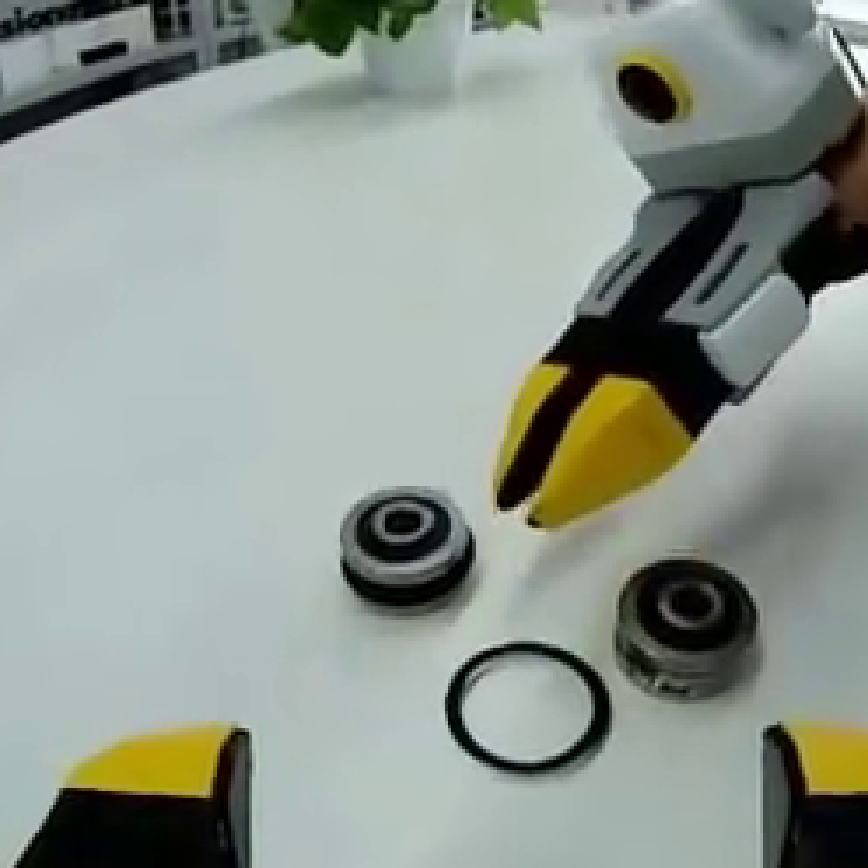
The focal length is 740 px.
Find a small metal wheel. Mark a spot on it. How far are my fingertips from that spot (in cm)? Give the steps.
Where the fingertips would meet: at (563, 744), depth: about 11.6 cm
Small metal wheel: at (407, 544), depth: about 22.4 cm
Forward = object depth - fingertip depth = 22.4 - 11.6 = 10.8 cm
Right of the fingertips: about -4.5 cm
Down from the fingertips: about -1.3 cm
Total distance = sqrt(forward^2 + right^2 + down^2) = sqrt(10.8^2 + (-4.5)^2 + (-1.3)^2) = 11.8 cm
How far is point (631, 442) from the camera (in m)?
0.207
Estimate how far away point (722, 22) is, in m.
0.198
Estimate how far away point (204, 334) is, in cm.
37.1
